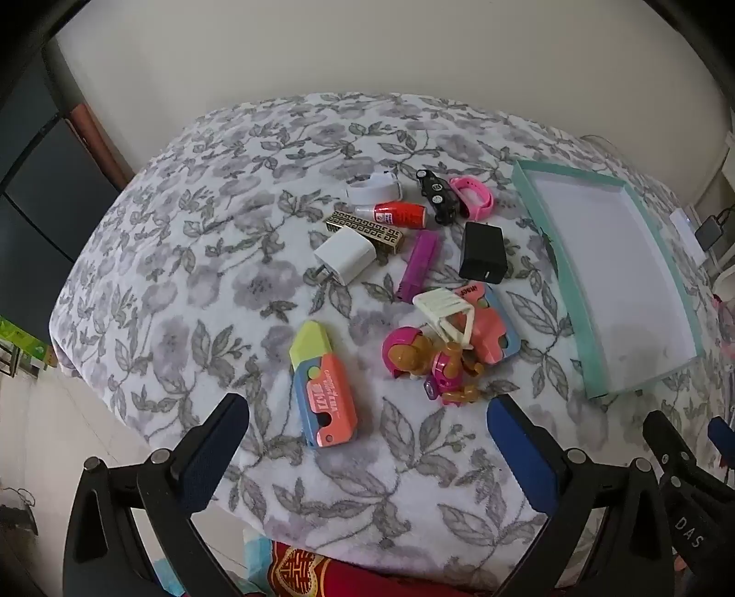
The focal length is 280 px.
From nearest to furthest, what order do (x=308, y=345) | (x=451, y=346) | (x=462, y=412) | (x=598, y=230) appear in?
1. (x=451, y=346)
2. (x=462, y=412)
3. (x=308, y=345)
4. (x=598, y=230)

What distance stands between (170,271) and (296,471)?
28.7 cm

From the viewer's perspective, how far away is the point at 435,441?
0.646 ft

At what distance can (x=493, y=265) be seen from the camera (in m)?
0.227

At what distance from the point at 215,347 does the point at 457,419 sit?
228 mm

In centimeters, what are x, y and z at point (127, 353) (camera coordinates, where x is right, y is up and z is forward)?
(-29.5, -4.7, 25.4)

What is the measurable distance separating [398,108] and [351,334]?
16.80 inches

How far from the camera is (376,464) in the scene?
0.194m

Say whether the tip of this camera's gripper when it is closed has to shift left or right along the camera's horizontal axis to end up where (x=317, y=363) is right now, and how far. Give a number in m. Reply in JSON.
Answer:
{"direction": "left", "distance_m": 0.038}

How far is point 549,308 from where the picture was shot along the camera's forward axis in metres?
0.231

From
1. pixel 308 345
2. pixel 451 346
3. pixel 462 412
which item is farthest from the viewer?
pixel 308 345

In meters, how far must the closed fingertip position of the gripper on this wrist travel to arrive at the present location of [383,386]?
0.092

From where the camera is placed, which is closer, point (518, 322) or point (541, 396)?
point (541, 396)

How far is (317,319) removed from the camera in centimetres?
24.8

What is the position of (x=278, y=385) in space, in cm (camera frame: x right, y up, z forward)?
(-7.5, -6.0, 22.6)

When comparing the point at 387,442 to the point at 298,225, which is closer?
the point at 387,442

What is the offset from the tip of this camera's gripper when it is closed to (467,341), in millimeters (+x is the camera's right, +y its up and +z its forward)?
(72, 16, 60)

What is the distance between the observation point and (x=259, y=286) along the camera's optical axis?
0.270 m

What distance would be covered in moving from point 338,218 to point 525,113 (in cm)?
46.4

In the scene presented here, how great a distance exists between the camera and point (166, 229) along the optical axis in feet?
1.097

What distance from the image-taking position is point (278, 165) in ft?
1.178

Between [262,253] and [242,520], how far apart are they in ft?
0.876

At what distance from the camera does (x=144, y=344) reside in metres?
0.257

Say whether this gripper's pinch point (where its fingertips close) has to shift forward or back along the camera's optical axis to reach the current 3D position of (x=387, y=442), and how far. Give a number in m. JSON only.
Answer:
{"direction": "forward", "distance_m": 0.070}

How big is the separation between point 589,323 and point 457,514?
0.627 feet

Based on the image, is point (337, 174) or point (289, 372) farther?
point (337, 174)

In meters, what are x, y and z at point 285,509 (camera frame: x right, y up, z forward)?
(-0.065, -0.155, 0.181)
